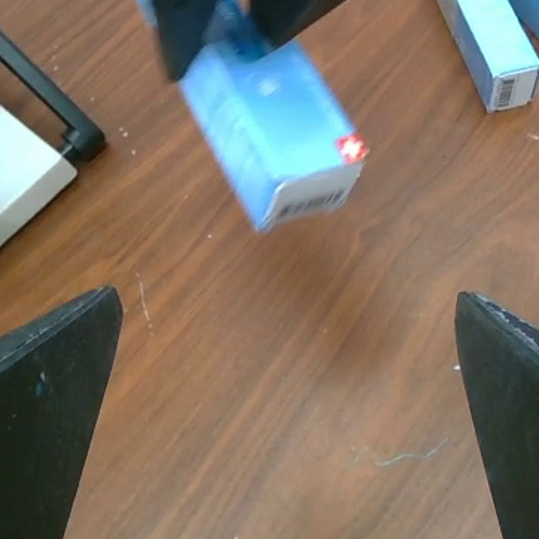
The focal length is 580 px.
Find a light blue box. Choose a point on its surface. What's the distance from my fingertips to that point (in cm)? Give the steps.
Where the fingertips would meet: pixel (285, 307), depth: about 14.8 cm
Light blue box: pixel (286, 146), depth: about 21.5 cm
Ahead = object depth - fingertip depth = 21.5 - 14.8 = 6.7 cm
Right of the fingertips: about -0.3 cm
Down from the fingertips: about -4.8 cm
Straight-line distance = sqrt(ahead^2 + right^2 + down^2) = sqrt(6.7^2 + (-0.3)^2 + (-4.8)^2) = 8.2 cm
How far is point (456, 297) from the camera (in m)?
0.338
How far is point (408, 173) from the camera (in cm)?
38.3
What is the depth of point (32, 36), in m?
0.505
